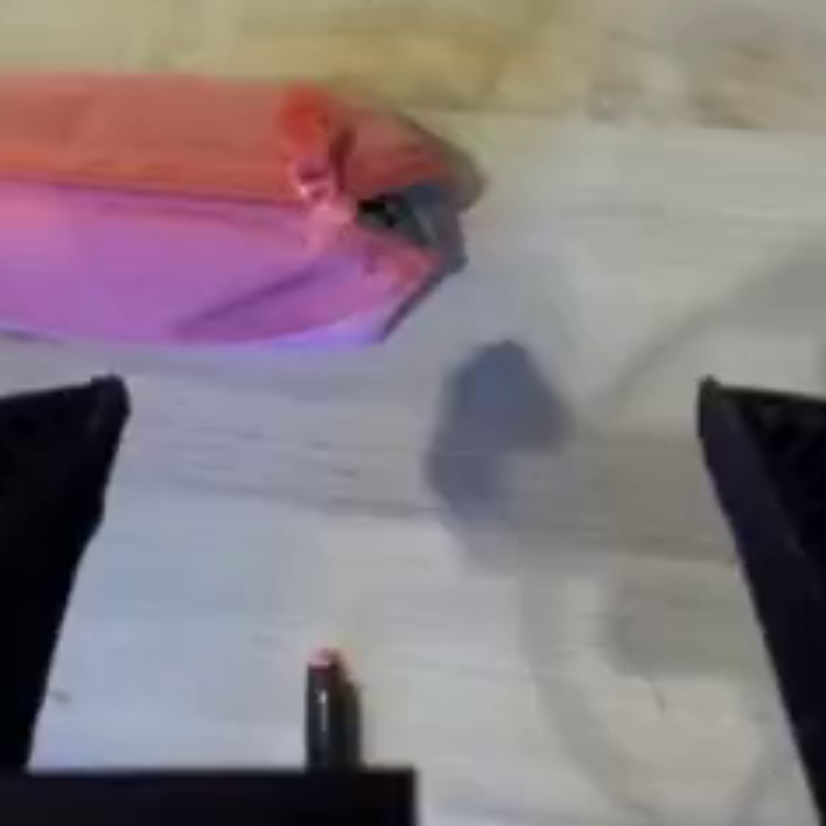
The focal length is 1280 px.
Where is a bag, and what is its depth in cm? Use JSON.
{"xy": [110, 208], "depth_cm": 35.8}
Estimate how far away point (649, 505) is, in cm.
40.5
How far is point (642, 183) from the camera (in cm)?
41.1
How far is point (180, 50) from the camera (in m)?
0.45
